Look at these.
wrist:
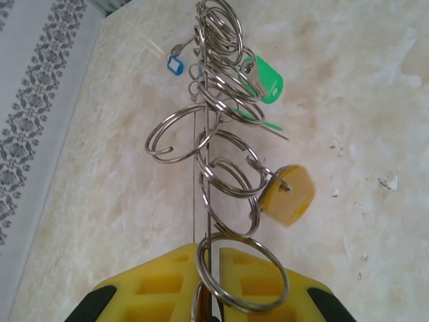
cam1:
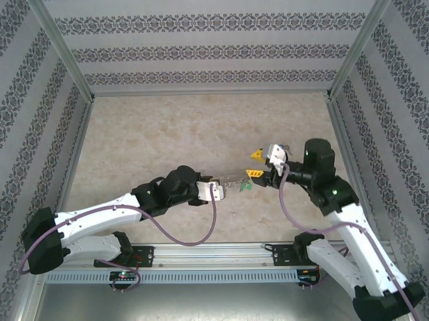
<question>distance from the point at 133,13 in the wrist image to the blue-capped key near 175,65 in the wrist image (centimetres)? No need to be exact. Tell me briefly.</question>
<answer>I get 28 cm.</answer>
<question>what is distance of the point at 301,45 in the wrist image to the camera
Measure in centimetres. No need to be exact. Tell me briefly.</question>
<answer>30 cm.</answer>
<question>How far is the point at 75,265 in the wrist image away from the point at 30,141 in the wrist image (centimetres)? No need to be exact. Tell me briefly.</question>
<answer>They're about 31 cm apart.</answer>
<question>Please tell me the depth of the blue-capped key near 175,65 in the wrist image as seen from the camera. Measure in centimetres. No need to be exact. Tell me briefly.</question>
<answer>About 43 cm.</answer>
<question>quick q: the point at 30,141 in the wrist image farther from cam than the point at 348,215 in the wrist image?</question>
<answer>Yes.</answer>
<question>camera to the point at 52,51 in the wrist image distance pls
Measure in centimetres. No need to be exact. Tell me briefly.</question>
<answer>That's 62 cm.</answer>
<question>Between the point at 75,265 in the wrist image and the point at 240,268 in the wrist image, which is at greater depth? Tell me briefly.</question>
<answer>The point at 75,265 in the wrist image.</answer>
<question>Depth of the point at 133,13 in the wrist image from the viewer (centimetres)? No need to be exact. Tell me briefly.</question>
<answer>Depth: 60 cm.</answer>
